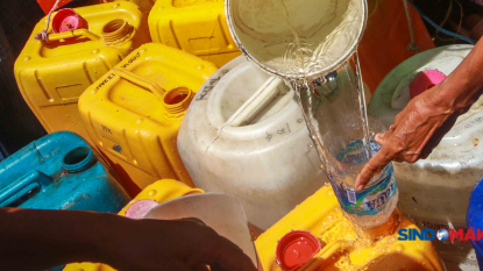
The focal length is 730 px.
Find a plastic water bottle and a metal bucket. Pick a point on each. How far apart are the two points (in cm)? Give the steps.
Plastic water bottle: at (348, 144), depth ≈ 122.0 cm
Metal bucket: at (299, 9), depth ≈ 116.2 cm
Difference across the image ≈ 23.6 cm
Depth difference = 122.0 − 116.2 = 5.8 cm
Total distance = √(difference across the image² + depth difference²) = √(23.6² + 5.8²) = 24.3 cm
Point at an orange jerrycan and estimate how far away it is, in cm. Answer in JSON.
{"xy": [143, 113], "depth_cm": 142.1}
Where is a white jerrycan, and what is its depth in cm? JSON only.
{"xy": [250, 142], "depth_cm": 122.2}
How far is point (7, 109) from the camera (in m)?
1.838
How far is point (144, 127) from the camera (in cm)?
137.6
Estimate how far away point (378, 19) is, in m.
1.534
